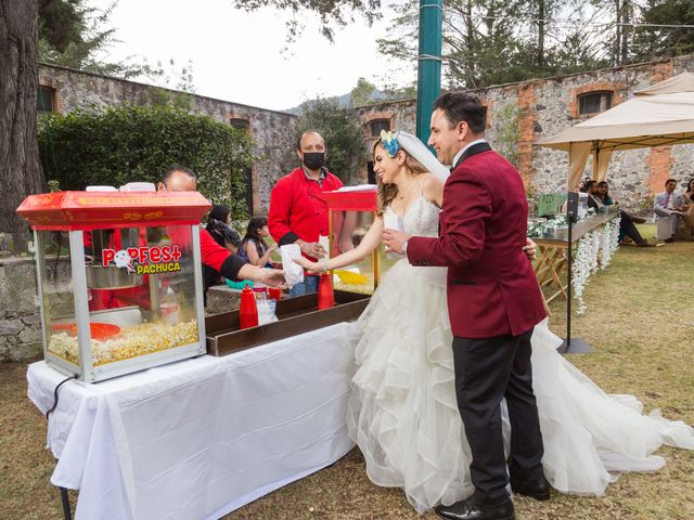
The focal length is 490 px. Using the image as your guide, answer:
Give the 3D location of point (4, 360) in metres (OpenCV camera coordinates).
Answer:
(-3.08, 0.90, 4.43)

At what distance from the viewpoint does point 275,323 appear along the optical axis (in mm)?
2348

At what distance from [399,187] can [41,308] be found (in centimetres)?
176

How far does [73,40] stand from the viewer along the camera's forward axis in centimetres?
927

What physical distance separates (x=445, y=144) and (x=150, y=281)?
138 centimetres

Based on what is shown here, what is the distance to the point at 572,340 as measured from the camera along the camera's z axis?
500 cm

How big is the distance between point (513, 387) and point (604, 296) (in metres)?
5.41

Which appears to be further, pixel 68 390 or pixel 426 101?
pixel 426 101

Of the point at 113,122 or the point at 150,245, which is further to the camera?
the point at 113,122

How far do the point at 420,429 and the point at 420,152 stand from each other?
1365mm

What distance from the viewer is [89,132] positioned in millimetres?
7867

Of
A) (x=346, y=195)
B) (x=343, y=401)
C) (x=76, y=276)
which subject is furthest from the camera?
(x=346, y=195)

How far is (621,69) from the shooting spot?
14992 millimetres

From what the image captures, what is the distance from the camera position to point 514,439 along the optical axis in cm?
238

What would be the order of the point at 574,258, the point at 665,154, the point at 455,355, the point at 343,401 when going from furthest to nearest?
the point at 665,154, the point at 574,258, the point at 343,401, the point at 455,355

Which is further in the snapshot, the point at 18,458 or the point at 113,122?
the point at 113,122

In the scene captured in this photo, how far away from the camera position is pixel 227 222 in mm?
6086

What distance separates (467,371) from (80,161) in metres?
7.97

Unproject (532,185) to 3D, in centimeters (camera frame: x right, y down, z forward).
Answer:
(653, -261, 1723)

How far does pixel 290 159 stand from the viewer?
1930 centimetres

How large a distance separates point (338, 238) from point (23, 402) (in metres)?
2.74

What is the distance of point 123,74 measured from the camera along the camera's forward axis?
25.1 metres

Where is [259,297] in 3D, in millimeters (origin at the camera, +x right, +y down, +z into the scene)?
(-478, 205, 2689)
